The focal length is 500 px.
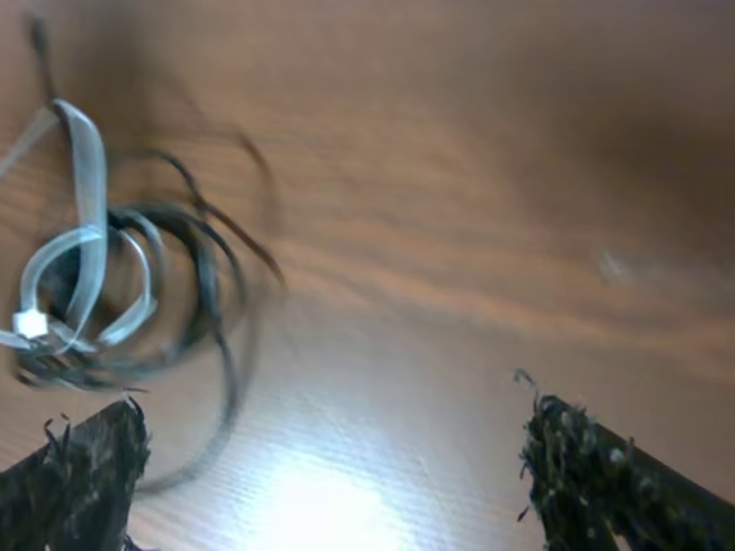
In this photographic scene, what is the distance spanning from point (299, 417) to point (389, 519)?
0.076 metres

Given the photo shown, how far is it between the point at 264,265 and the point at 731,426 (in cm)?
25.9

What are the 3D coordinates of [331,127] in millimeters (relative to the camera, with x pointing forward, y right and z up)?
(311, -23, 93)

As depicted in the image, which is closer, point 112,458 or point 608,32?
point 112,458

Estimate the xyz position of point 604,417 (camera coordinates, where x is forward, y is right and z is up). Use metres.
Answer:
(0.265, 0.121, -0.073)

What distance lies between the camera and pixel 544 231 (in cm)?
28.0

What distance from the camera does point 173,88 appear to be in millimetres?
338

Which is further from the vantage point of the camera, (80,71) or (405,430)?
(80,71)

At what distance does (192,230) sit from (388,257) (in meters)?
0.134

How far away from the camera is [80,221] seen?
343 millimetres

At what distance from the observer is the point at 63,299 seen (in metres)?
0.335

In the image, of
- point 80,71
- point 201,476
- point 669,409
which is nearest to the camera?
point 669,409

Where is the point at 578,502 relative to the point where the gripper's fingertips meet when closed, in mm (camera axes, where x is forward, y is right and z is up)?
(-2, 46, -7)

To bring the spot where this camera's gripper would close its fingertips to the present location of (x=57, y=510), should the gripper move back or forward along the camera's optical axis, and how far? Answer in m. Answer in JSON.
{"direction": "back", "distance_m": 0.025}

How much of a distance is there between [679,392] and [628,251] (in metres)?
0.074

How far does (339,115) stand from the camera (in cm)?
31.1

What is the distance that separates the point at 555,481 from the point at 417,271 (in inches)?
7.73

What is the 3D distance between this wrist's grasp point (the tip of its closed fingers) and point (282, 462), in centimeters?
22.1

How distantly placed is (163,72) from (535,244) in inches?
10.86

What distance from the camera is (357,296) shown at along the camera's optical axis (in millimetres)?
297

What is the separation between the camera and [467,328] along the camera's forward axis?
0.928ft

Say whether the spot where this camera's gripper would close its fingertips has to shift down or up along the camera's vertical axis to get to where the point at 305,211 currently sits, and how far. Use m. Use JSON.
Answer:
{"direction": "up", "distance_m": 0.074}

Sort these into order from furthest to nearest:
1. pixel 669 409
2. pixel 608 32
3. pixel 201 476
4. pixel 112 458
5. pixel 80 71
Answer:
pixel 80 71
pixel 201 476
pixel 608 32
pixel 669 409
pixel 112 458

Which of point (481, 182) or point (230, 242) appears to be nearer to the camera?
point (481, 182)

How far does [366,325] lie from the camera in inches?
11.58

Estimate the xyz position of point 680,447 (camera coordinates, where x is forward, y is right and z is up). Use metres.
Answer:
(0.257, 0.153, -0.085)

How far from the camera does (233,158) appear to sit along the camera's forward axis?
1.059 feet
